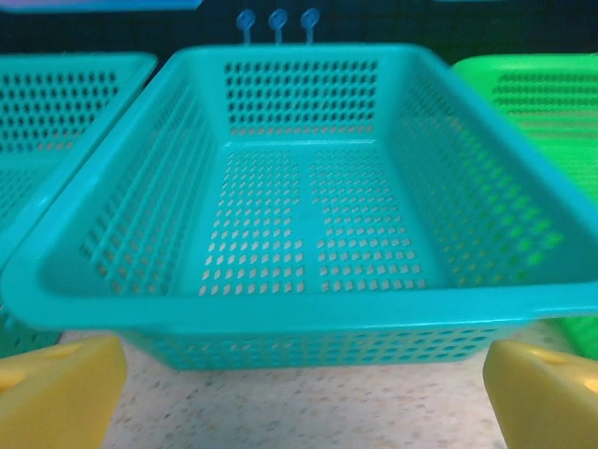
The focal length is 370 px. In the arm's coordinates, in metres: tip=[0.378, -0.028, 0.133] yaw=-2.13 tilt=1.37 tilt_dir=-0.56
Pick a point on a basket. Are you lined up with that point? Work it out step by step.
Basket: pixel (293, 205)
Spot straight below the gripper: below the picture
Gap right in the picture ≈ -0.009 m
Gap up in the picture ≈ 0.227 m
Picture right, in the arm's axes = (cos(yaw), sin(yaw)) = (cos(-2.13), sin(-2.13)) = (-0.531, -0.848)
Picture up, in the arm's axes = (-sin(yaw), cos(yaw)) = (0.848, -0.531)
Move = gap right × picture right + gap up × picture up = -0.009 × (-0.531, -0.848) + 0.227 × (0.848, -0.531) = (0.197, -0.113) m
New position = tip + move = (0.378, -0.028) + (0.197, -0.113) = (0.575, -0.141) m
Length of the move = √(0.197² + (-0.113)²) = 0.227 m
Lined up (within 0.02 m)? 0.227 ≥ 0.02, so no
